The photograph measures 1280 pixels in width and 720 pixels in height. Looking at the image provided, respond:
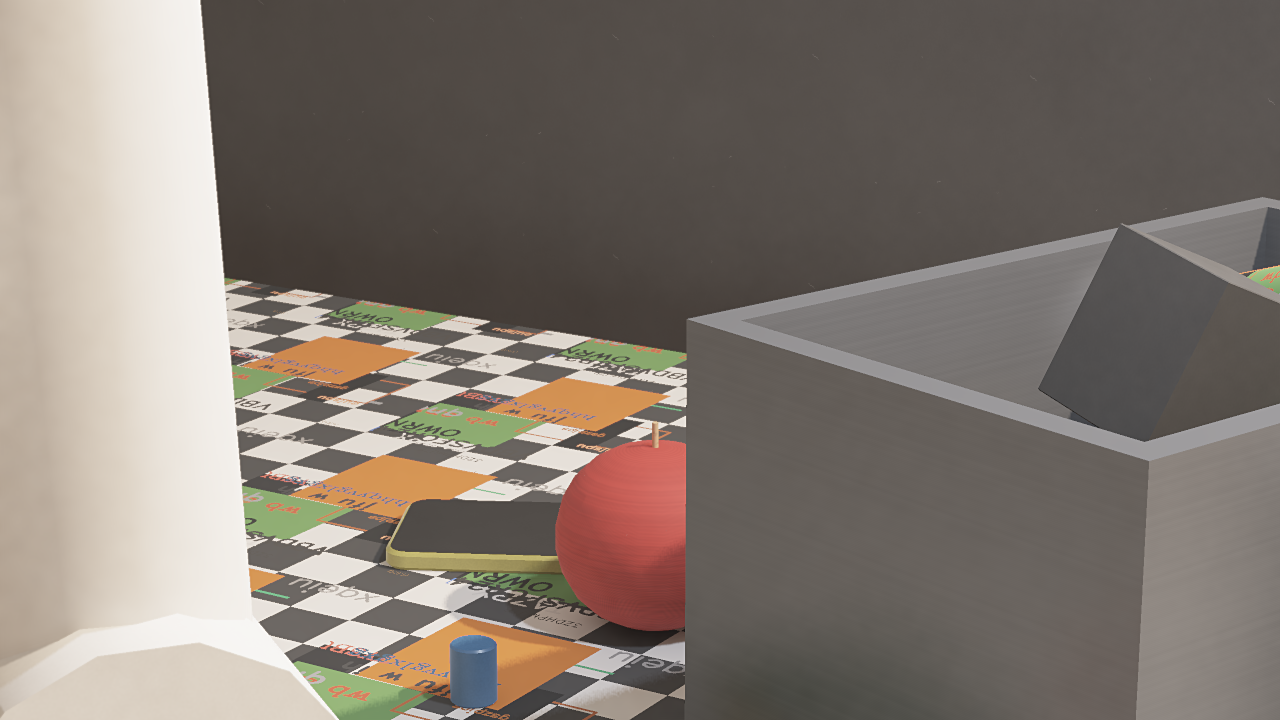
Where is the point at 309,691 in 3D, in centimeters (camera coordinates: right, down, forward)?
(-7.1, 7.2, 60.5)

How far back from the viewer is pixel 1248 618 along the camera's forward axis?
2.711ft

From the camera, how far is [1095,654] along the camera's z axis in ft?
2.657

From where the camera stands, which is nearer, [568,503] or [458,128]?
[568,503]

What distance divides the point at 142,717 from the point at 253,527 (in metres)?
0.658

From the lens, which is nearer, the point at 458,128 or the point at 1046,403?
the point at 1046,403

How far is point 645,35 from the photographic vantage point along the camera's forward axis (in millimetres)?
1587

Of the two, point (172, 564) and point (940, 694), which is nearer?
point (172, 564)

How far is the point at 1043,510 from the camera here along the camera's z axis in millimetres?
816

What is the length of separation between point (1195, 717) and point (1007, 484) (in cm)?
8.7

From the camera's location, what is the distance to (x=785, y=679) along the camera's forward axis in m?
0.922

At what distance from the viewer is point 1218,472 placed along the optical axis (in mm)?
802

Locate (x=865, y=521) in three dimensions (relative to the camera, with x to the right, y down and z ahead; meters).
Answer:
(0.071, 0.051, 0.878)

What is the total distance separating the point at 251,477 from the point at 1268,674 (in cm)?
60.4

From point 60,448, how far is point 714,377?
36.8 centimetres

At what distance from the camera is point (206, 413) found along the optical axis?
60.8 centimetres

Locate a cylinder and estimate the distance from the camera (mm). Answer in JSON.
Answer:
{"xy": [473, 671], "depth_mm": 1041}

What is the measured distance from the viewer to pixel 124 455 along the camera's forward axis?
23.27 inches
